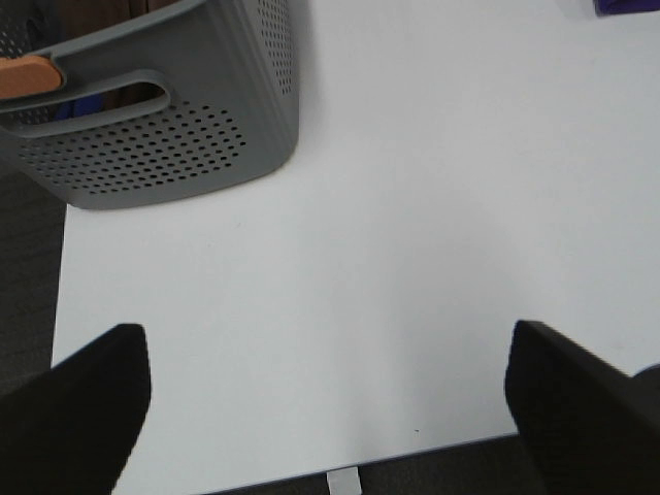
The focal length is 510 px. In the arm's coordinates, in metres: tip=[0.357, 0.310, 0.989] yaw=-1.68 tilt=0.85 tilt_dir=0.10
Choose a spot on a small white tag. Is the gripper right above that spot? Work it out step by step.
Small white tag: at (342, 480)
Spot straight below the gripper: (406, 438)
Gap right in the picture ~ -0.046 m
Gap up in the picture ~ -0.025 m
Picture right, in the arm's axes = (cos(yaw), sin(yaw)) = (cos(-1.68), sin(-1.68)) = (-0.109, -0.994)
Picture up, in the arm's axes = (-sin(yaw), cos(yaw)) = (0.994, -0.109)
Move = gap right * picture right + gap up * picture up = -0.046 * (-0.109, -0.994) + (-0.025) * (0.994, -0.109) = (-0.020, 0.048) m
Target = tip + move = (0.357, 0.310) + (-0.020, 0.048) = (0.337, 0.358) m
Distance to move = sqrt((-0.020)**2 + 0.048**2) = 0.052 m
Lined up (within 0.02 m)? 0.052 >= 0.02, so no
